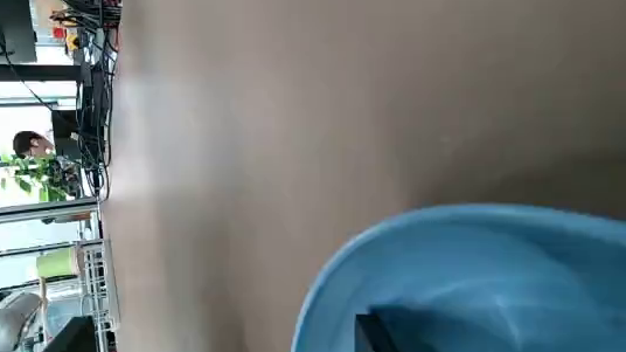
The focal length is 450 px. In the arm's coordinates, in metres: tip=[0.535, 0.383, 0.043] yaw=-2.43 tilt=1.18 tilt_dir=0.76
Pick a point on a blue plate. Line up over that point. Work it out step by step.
Blue plate: at (487, 269)
Spot straight below the gripper: (352, 297)
Error right in the picture ~ 0.063 m
Error up in the picture ~ 0.036 m
Picture right, in the arm's axes = (cos(yaw), sin(yaw)) = (cos(-2.43), sin(-2.43)) = (-0.757, -0.653)
Picture up, in the arm's axes = (-sin(yaw), cos(yaw)) = (0.653, -0.757)
Move = error right * picture right + error up * picture up = 0.063 * (-0.757, -0.653) + 0.036 * (0.653, -0.757) = (-0.024, -0.068) m
Goal = tip + move = (0.535, 0.383) + (-0.024, -0.068) = (0.511, 0.315) m
Length of the move = sqrt((-0.024)**2 + (-0.068)**2) = 0.072 m
Lined up already (within 0.02 m)? 0.072 >= 0.02, so no
